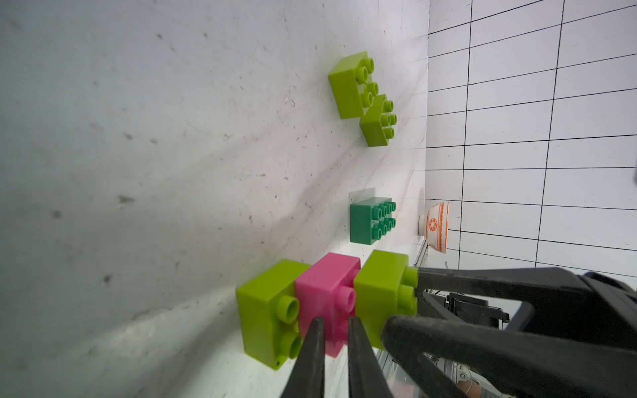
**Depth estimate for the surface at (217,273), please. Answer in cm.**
8.7 centimetres

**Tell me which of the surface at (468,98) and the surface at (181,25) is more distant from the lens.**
the surface at (468,98)

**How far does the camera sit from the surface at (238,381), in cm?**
9.9 centimetres

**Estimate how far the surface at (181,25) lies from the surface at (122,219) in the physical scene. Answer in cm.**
5.9 centimetres

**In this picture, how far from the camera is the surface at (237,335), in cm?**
9.7 centimetres

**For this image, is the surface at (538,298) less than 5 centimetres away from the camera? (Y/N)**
N

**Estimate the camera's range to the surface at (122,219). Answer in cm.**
6.2 centimetres

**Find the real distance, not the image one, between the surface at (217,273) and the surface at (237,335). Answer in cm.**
3.1 centimetres

